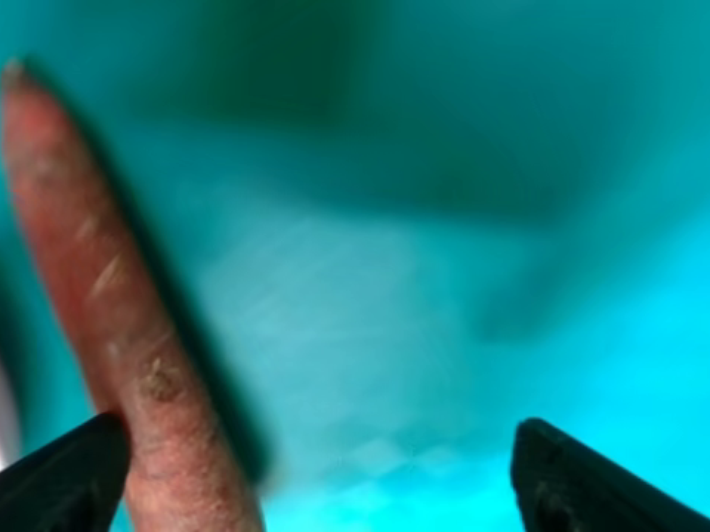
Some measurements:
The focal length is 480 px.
Question: Left/right offset of the carrot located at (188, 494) with respect to the end effector? (in m) Round it.
Answer: 0.03 m to the left.

Question: How much higher or lower than the tool line is the carrot, as seen by the wrist camera? (in m) Round it.
Answer: The carrot is 0.02 m down.

Question: If I'm looking through this camera, how far away is the carrot? (in m) Round it.
Answer: I'd estimate 0.10 m.

